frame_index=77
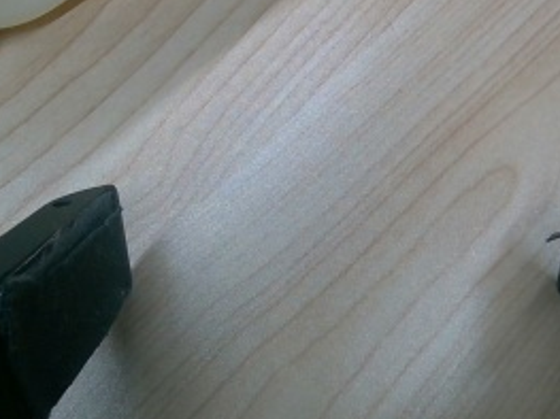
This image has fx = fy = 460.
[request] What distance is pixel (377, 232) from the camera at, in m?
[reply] 0.10
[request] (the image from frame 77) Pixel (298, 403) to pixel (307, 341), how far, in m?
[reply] 0.01
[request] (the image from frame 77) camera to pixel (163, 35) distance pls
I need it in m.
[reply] 0.13
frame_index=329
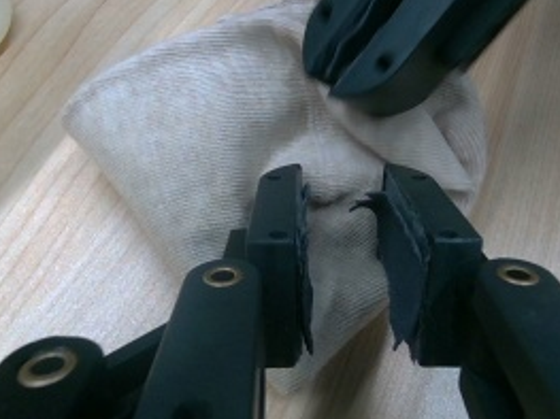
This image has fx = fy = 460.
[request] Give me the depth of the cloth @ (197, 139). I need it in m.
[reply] 0.10
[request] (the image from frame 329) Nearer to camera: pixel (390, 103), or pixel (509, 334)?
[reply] pixel (509, 334)
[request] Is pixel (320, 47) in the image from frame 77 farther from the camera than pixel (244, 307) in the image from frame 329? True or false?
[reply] True
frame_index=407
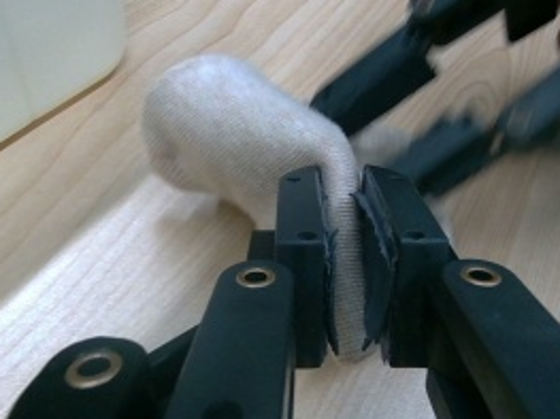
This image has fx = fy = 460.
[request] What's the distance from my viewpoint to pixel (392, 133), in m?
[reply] 0.19
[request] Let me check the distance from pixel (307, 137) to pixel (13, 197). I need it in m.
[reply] 0.10
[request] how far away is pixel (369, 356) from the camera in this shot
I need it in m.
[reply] 0.13
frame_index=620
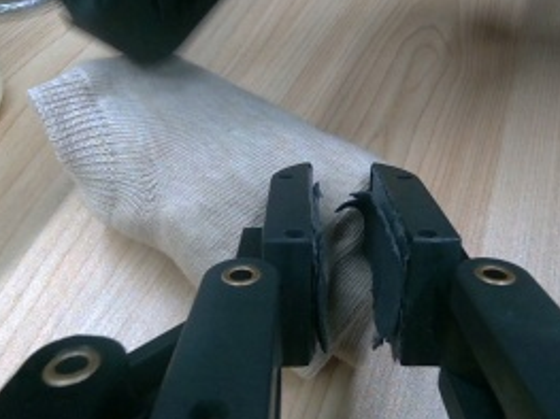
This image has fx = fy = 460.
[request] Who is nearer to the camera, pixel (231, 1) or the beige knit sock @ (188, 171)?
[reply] beige knit sock @ (188, 171)
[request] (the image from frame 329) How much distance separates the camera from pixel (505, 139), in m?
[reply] 0.14
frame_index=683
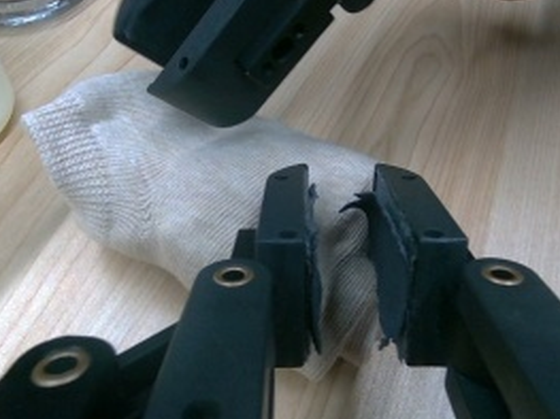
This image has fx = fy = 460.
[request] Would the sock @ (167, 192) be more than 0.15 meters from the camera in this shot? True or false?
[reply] False
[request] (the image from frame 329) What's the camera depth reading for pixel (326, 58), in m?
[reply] 0.09
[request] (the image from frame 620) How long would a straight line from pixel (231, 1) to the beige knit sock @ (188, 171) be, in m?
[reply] 0.13
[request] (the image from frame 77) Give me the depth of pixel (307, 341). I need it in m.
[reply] 0.09
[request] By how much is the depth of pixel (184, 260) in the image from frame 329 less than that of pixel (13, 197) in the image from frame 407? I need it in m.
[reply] 0.04
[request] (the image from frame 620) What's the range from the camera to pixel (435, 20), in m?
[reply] 0.19
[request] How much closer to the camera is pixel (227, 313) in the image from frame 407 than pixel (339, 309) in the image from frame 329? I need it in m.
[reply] 0.03
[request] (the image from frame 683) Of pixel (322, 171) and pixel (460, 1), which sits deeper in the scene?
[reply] pixel (460, 1)
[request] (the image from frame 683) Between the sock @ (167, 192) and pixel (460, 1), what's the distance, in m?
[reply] 0.18
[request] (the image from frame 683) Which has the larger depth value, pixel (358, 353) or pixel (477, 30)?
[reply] pixel (477, 30)
